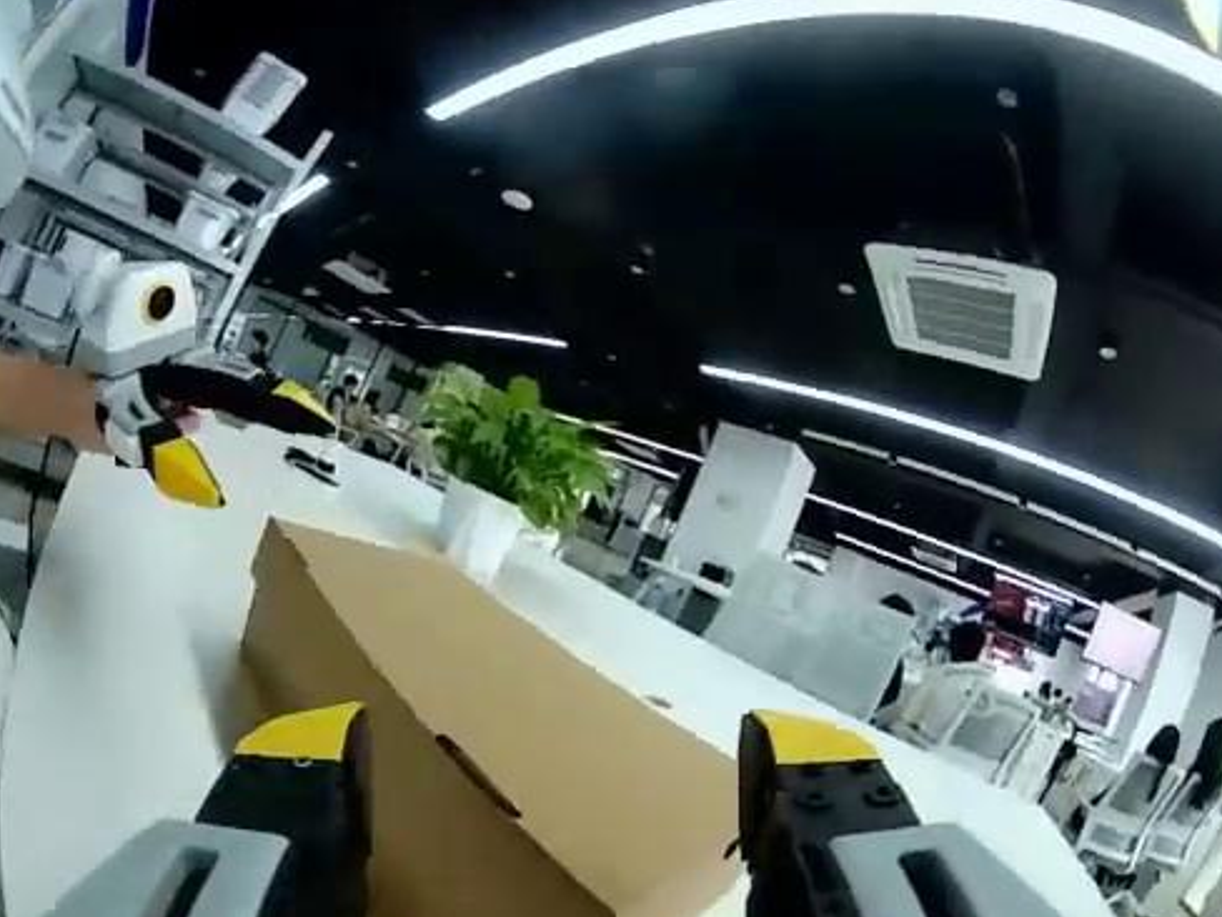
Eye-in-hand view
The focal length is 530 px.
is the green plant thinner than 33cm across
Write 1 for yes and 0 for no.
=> 1
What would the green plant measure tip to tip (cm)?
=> Somewhere around 36.3cm.
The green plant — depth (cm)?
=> Close to 84.1cm.
